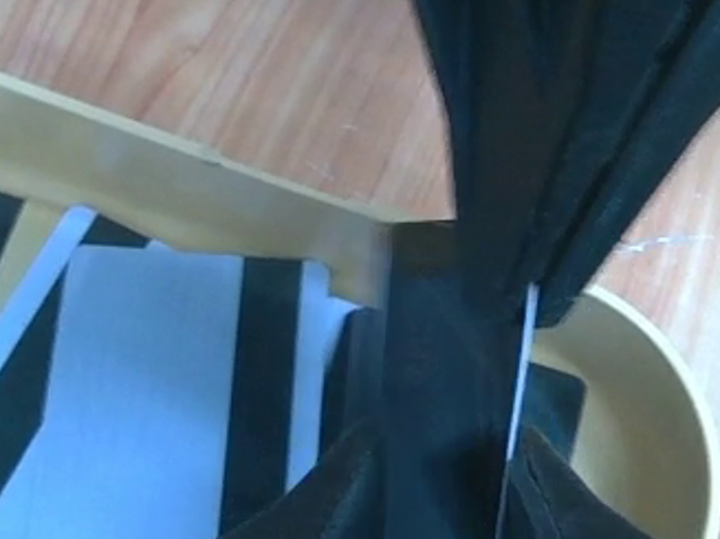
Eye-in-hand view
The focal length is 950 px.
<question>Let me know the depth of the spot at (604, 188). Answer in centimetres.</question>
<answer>Looks like 11.3 centimetres.</answer>
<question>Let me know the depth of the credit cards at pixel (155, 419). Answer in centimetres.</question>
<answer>Looks like 19.3 centimetres.</answer>
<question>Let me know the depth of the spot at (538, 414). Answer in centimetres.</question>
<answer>Looks like 20.2 centimetres.</answer>
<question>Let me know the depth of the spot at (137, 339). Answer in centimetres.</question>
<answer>Looks like 19.8 centimetres.</answer>
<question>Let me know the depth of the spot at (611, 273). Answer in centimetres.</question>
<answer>Looks like 22.6 centimetres.</answer>
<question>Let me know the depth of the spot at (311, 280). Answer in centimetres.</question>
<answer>Looks like 20.5 centimetres.</answer>
